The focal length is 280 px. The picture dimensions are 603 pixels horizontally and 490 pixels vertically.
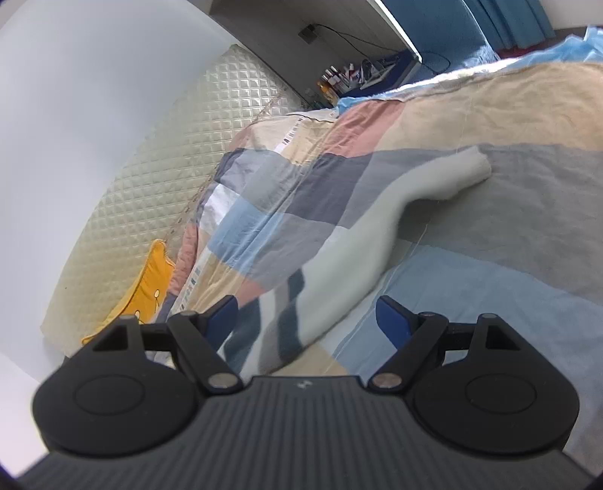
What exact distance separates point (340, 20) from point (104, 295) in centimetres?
172.8

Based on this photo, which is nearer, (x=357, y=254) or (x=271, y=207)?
(x=357, y=254)

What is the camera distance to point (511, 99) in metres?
0.283

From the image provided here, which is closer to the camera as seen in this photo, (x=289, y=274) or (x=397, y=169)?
(x=397, y=169)

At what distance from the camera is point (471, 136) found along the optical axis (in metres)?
0.320

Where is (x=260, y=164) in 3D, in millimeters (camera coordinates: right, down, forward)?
(-136, -200, 792)

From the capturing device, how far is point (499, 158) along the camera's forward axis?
0.259 meters

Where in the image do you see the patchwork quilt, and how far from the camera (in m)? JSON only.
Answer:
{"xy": [470, 271], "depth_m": 0.224}

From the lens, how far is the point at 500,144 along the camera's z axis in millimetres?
268

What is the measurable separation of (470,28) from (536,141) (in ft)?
2.989

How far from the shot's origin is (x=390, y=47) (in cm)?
107.9

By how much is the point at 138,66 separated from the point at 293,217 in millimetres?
1199

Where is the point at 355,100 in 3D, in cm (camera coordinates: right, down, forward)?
(14.3, -38.8, 74.9)

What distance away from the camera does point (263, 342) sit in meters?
0.351

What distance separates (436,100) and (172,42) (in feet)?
4.327

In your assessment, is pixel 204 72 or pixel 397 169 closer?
pixel 397 169

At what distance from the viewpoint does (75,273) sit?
96.0 cm

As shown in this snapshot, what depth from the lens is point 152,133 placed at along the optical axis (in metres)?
1.028
